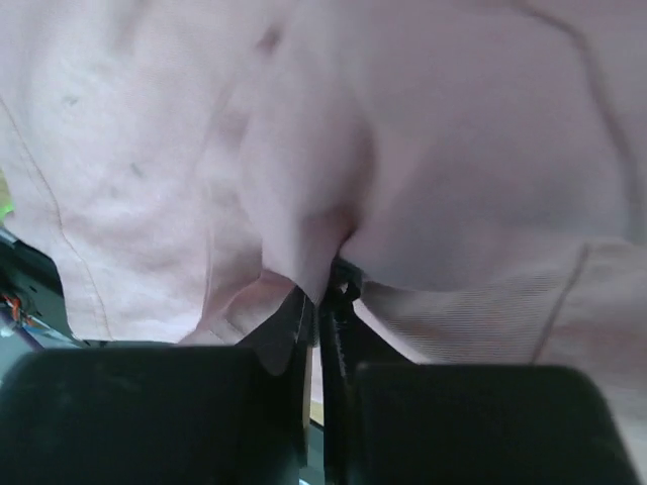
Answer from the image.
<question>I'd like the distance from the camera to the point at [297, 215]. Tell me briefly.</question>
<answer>The point at [297, 215] sits 11.9 cm from the camera.</answer>
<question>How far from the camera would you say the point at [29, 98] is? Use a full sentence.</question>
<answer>Along the camera's viewing axis, the point at [29, 98] is 14.8 cm out.</answer>
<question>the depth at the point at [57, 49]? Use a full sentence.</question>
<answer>The range from the camera to the point at [57, 49] is 12.8 cm.</answer>
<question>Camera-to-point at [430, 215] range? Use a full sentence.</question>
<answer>The range from the camera to the point at [430, 215] is 10.6 cm.</answer>
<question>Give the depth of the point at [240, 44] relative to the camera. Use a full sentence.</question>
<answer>The camera is separated from the point at [240, 44] by 10.4 cm.</answer>
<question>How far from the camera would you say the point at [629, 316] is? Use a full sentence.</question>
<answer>The range from the camera to the point at [629, 316] is 10.8 cm.</answer>
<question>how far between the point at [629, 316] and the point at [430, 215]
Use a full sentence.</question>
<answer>The Euclidean distance from the point at [629, 316] to the point at [430, 215] measures 6.2 cm.</answer>
